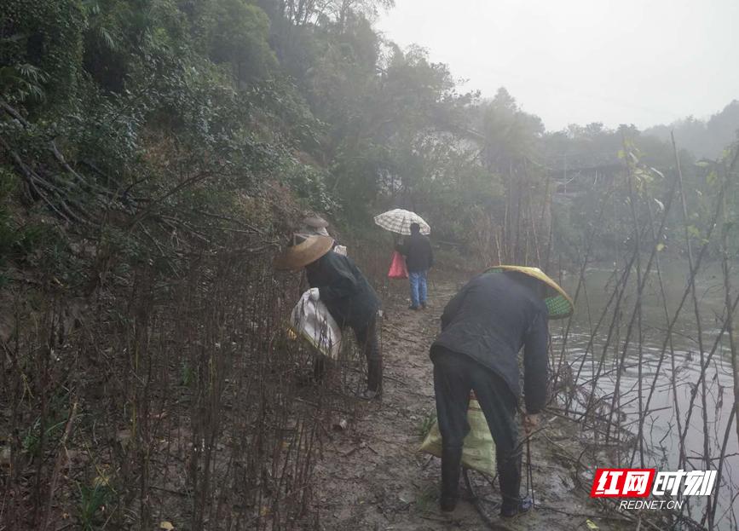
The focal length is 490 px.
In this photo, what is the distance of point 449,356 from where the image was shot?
97.1 inches

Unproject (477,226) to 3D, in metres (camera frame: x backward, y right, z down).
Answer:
(-8.19, 1.79, -0.65)

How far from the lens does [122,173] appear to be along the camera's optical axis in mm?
5914

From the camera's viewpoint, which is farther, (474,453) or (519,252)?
(519,252)

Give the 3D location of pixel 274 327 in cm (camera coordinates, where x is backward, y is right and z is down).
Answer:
(-290, -56, 37)

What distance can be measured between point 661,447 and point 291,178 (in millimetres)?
6784

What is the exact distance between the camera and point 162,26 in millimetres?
9945

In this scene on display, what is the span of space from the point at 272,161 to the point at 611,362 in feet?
18.3

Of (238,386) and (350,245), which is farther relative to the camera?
(350,245)

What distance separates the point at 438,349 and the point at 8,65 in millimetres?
6967

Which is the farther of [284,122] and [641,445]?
[284,122]

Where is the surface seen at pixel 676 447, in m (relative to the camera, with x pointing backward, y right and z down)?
(-4.31, 2.68, 1.59)

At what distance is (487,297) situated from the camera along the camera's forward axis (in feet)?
8.29

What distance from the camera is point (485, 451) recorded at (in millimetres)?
2684

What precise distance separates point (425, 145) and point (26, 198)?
43.3 ft

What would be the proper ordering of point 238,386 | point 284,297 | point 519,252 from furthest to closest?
point 519,252
point 284,297
point 238,386

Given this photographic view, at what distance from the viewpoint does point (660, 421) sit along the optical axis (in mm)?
4883

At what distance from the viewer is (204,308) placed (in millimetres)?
2963

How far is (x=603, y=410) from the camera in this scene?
15.2ft

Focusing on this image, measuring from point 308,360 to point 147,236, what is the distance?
2.32 m

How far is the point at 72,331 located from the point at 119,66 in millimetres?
7851

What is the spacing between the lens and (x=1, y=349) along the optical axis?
2.26 metres

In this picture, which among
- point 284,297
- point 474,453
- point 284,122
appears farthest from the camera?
point 284,122
